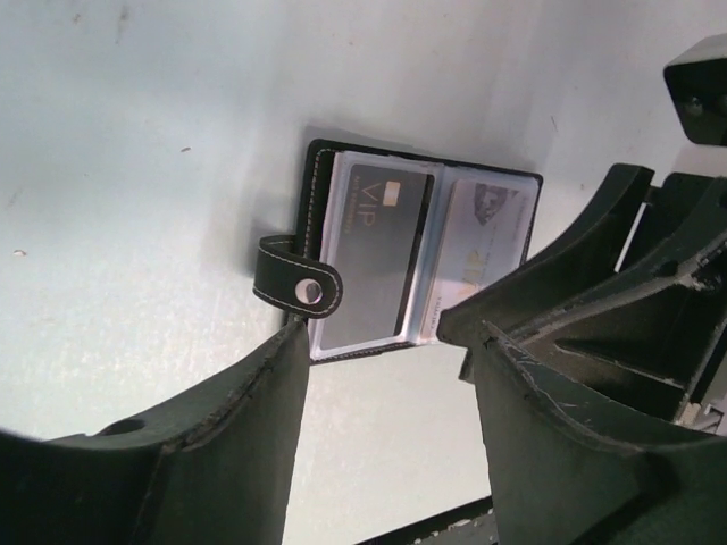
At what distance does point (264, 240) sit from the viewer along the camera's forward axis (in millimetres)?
203

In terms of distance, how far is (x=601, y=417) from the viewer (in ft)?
0.243

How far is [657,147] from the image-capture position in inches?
14.51

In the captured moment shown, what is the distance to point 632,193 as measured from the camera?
8.46 inches

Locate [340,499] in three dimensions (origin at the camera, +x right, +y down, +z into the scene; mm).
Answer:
(-13, 132, 283)

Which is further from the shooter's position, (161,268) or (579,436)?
(161,268)

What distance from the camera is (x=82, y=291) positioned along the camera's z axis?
17.4 centimetres

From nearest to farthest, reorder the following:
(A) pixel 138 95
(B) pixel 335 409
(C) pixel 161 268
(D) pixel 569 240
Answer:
1. (A) pixel 138 95
2. (C) pixel 161 268
3. (D) pixel 569 240
4. (B) pixel 335 409

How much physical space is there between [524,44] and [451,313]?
0.502 ft

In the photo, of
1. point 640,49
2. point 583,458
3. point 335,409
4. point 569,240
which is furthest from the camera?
point 640,49

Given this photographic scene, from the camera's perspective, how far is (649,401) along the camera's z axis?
18.4 centimetres

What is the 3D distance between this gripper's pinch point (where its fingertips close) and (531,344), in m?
0.065

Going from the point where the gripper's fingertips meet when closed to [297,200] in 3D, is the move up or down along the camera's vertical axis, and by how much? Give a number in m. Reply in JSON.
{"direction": "up", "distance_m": 0.049}

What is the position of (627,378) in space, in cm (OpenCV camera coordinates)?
(10.5, 4.2, 18.7)

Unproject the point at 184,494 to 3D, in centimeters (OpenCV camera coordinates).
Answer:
(-2.2, 2.8, 6.2)

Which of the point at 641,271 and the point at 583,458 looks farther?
the point at 641,271

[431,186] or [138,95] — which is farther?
[431,186]

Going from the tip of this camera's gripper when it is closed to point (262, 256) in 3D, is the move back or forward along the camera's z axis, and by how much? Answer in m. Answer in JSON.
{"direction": "forward", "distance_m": 0.046}

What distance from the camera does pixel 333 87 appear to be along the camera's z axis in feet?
0.663

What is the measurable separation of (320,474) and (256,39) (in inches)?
8.46

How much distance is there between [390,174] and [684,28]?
284 mm

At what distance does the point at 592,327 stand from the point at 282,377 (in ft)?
0.414

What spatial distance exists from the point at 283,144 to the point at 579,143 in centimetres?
20.9

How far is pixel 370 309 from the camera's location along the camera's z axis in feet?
0.785

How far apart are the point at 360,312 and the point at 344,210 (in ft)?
0.172

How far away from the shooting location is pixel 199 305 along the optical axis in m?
0.199

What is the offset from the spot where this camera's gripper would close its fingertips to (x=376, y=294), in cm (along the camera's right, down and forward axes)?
(-0.1, -0.8, 8.8)
